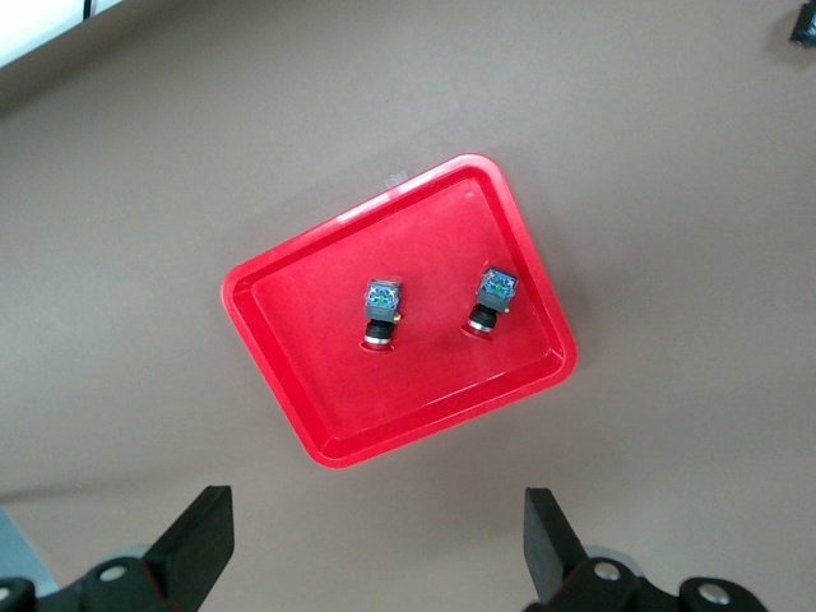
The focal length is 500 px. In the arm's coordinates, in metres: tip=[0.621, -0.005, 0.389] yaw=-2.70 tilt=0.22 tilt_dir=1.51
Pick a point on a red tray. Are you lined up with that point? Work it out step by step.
Red tray: pixel (383, 409)
Where the gripper would land: (439, 269)
Gap right in the picture ≈ -0.069 m
Gap up in the picture ≈ -0.170 m
Picture right, in the arm's axes = (cos(yaw), sin(yaw)) = (cos(-2.70), sin(-2.70)) = (-0.904, -0.427)
Picture up, in the arm's axes = (-sin(yaw), cos(yaw)) = (0.427, -0.904)
Move = gap right · picture right + gap up · picture up = -0.069 · (-0.904, -0.427) + (-0.170) · (0.427, -0.904) = (-0.010, 0.183) m
Target = tip + move = (0.621, -0.005) + (-0.010, 0.183) = (0.611, 0.178) m
Length of the move = √((-0.010)² + 0.183²) = 0.183 m
Lined up (within 0.02 m)? 0.183 ≥ 0.02, so no
